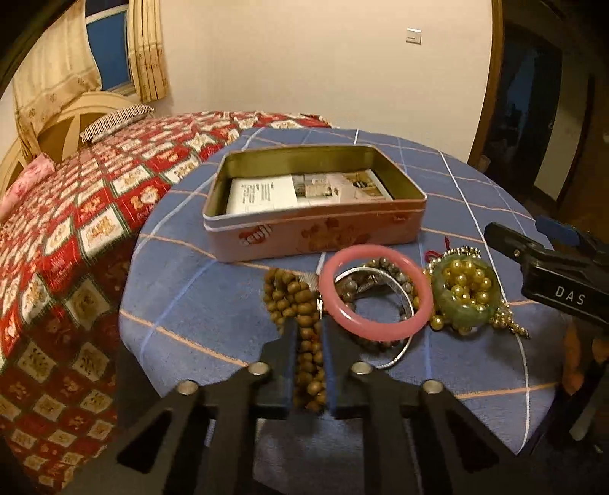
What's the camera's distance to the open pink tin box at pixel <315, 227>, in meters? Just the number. 0.190
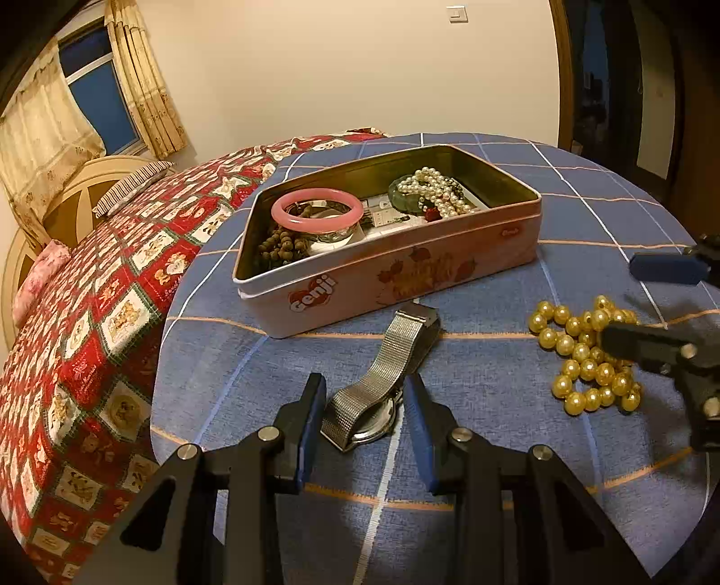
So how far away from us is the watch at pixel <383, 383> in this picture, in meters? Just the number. 0.123
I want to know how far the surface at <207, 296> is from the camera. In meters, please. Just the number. 0.204
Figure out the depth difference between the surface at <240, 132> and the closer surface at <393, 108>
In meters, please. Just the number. 0.613
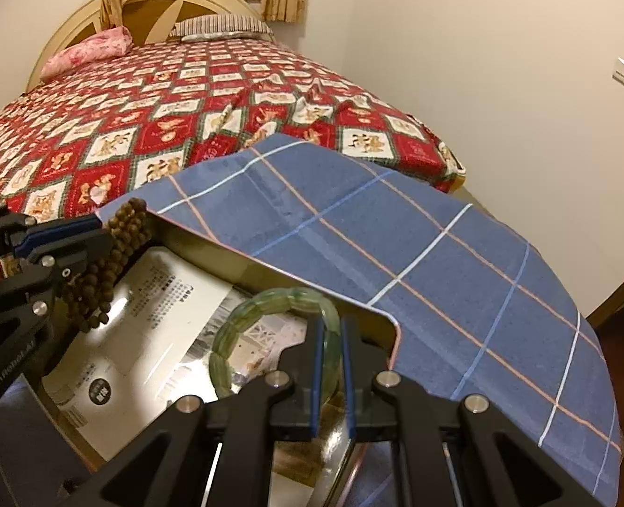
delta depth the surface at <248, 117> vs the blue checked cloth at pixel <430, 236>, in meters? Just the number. 0.130
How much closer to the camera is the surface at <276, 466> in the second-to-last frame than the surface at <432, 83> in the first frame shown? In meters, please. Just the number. 0.803
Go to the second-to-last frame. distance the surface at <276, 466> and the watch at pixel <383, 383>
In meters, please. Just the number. 0.067
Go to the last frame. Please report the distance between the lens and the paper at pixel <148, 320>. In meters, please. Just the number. 0.177
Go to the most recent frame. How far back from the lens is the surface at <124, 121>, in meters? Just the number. 0.372
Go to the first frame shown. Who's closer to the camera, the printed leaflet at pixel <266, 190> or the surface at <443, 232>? surface at <443, 232>
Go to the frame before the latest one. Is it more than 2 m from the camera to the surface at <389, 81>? no
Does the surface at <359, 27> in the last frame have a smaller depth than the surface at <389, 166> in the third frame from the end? no
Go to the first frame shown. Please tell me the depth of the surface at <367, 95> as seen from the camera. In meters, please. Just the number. 1.142
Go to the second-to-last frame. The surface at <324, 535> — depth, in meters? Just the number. 0.079
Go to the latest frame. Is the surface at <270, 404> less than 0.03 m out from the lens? no
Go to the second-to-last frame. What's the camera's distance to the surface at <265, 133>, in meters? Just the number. 1.720
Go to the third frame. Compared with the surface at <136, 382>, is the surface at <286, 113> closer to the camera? no
